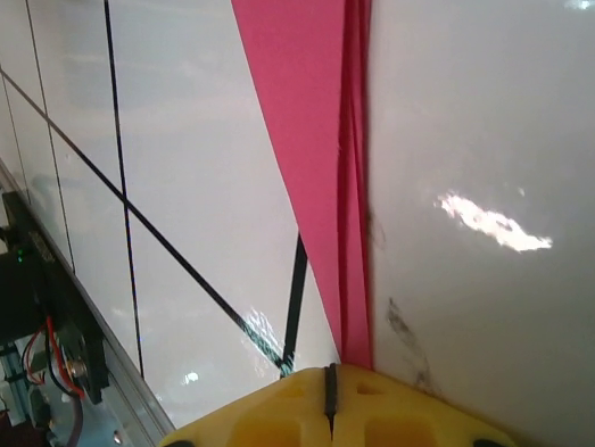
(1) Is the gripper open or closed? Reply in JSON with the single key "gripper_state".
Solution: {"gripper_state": "closed"}
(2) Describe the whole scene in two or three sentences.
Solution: A folded, pinkish-red piece of paper lies in front of a yellow gripper, over a glossy white and grey surface. Thin black lines cross the surface, and bright light reflects off it. Along the left edge there is a metal rail with dark equipment and red and black wires.
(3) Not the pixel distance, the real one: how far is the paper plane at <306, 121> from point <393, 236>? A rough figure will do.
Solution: 25 millimeters
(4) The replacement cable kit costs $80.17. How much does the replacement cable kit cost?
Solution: $80.17
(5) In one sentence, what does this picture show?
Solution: A yellow gripper is at a folded pinkish-red paper above a shiny pale surface marked with black lines.
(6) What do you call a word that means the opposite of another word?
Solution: An antonym
